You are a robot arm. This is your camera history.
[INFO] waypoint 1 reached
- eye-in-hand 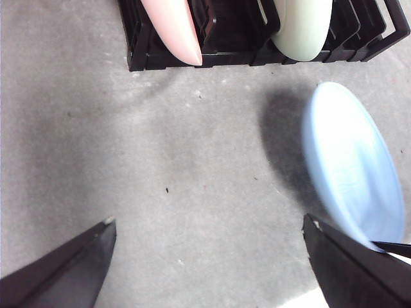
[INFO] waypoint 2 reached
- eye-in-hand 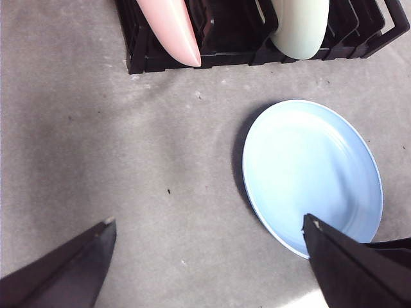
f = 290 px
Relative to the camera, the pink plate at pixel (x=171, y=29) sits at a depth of 239 millimeters.
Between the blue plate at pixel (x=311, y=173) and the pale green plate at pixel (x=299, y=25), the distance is 187 millimeters.
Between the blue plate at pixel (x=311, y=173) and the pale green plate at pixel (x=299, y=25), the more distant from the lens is the blue plate.
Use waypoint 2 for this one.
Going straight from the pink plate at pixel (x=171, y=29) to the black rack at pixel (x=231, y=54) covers 143 millimeters.
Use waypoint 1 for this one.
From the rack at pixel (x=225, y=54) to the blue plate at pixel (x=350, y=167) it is 223 millimeters.
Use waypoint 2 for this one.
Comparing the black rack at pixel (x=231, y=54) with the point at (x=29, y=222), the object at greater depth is the black rack at pixel (x=231, y=54).
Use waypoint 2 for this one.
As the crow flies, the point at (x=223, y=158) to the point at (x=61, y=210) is 177 millimeters.
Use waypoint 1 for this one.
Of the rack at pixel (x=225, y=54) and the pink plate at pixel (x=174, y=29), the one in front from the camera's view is the pink plate.
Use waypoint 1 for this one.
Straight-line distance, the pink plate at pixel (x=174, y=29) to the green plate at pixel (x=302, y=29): 134 millimeters.
